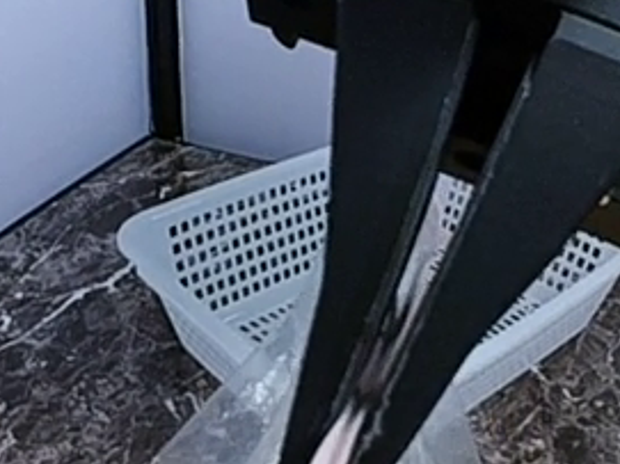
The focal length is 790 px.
<question>Which one's further back, point (589,145) or point (204,318)?
A. point (589,145) B. point (204,318)</question>
<answer>B</answer>
<question>How far are point (589,145) and point (326,113) from each other?
A. 172.0 cm B. 57.1 cm C. 119.1 cm D. 82.5 cm</question>
<answer>D</answer>
<question>quick q: point (531,373) under 30 cm from the cam?
A. No B. Yes</question>
<answer>A</answer>
<question>I want to know how far point (232,241) is from the camera.
A. 38.0 cm B. 61.2 cm</question>
<answer>B</answer>
<question>At what distance from the camera does point (326,113) appear?
A. 200.5 cm B. 91.5 cm C. 41.8 cm</question>
<answer>B</answer>
<question>Depth of point (406,410) from the viewer?
A. 10.6 cm B. 5.0 cm C. 22.4 cm D. 2.4 cm</question>
<answer>A</answer>
<question>Along the viewing direction, how far away is point (19,209)?
A. 79.3 cm B. 41.9 cm C. 150.0 cm D. 283.7 cm</question>
<answer>A</answer>
<question>Taking depth into account, what's the distance between point (531,373) and point (204,318)?
A. 26.5 cm B. 56.4 cm C. 38.7 cm</question>
<answer>A</answer>
